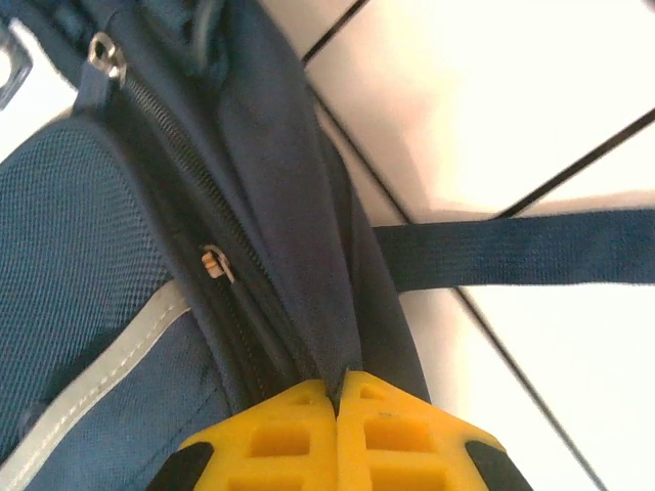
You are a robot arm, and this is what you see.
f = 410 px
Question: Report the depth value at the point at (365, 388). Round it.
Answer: 8 cm

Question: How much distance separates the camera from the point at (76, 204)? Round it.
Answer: 15 cm

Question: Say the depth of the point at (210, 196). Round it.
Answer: 12 cm

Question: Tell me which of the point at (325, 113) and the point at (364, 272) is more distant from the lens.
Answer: the point at (325, 113)

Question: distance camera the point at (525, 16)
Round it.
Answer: 13 cm

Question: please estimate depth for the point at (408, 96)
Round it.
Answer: 15 cm

